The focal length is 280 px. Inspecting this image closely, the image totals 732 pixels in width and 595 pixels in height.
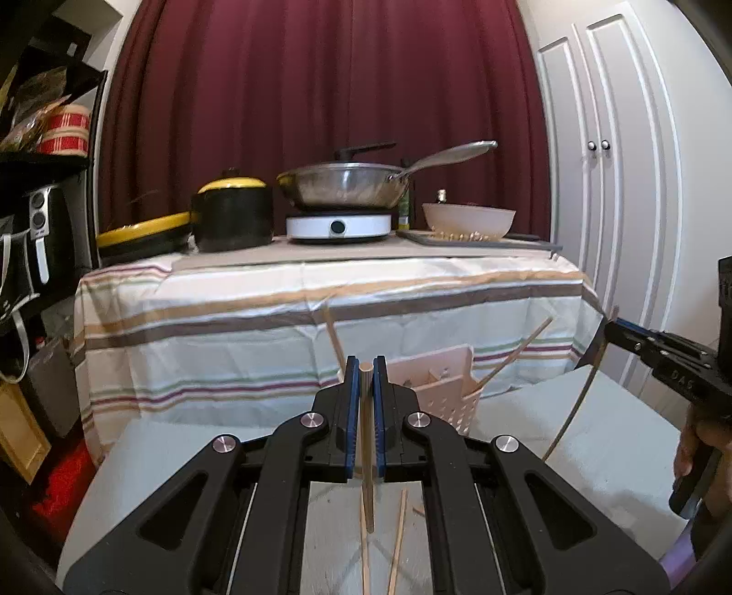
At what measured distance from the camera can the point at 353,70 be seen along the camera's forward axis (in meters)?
0.771

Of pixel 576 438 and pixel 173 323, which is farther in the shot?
pixel 173 323

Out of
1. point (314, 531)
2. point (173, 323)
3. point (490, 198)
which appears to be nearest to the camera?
point (314, 531)

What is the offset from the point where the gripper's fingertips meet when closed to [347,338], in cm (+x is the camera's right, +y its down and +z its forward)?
(-3.3, 4.1, 36.1)

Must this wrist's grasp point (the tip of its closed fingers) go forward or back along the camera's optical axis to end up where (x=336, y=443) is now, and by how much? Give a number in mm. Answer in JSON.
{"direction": "back", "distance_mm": 60}

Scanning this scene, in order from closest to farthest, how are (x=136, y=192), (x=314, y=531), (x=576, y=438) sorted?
(x=314, y=531)
(x=576, y=438)
(x=136, y=192)

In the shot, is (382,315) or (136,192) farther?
(136,192)

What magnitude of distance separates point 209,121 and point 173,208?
345 millimetres

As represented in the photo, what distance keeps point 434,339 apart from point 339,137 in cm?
77.0

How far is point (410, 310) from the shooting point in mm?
495

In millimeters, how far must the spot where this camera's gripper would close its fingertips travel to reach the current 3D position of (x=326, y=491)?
276

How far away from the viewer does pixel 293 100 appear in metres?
0.795

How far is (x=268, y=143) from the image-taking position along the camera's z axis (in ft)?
2.780

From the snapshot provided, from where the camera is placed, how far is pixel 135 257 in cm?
49.6

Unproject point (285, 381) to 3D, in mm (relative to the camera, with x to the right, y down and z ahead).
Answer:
(-152, 162, 499)

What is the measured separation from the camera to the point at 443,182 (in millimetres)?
977

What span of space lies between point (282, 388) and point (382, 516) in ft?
1.030

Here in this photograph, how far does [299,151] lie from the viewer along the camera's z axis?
2.872 ft

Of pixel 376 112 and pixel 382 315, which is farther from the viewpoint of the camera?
pixel 376 112

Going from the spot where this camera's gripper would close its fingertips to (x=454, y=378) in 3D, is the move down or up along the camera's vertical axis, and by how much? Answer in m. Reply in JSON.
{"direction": "down", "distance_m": 0.061}

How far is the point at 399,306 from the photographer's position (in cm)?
49.0

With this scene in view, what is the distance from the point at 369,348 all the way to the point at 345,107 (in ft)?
2.715

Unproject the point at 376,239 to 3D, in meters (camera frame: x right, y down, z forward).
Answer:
(0.023, -0.129, 0.636)

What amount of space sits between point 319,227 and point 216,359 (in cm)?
33.4

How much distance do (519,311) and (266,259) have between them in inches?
20.94

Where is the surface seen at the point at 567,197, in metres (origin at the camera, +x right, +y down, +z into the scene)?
(0.821, -0.400, 0.882)

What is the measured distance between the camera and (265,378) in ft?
1.615
